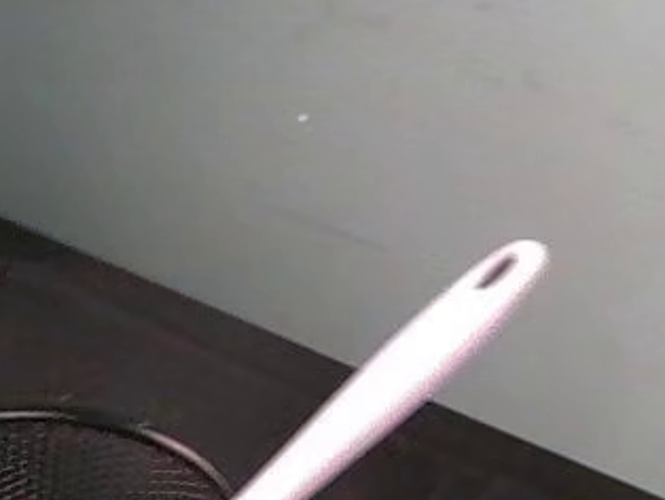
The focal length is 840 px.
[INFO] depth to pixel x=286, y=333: 0.851 m
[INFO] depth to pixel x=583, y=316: 0.721 m
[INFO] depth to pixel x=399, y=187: 0.759 m
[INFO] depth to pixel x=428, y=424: 0.419 m
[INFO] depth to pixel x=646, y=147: 0.661 m
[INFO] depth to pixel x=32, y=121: 0.905 m
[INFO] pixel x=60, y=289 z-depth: 0.464 m
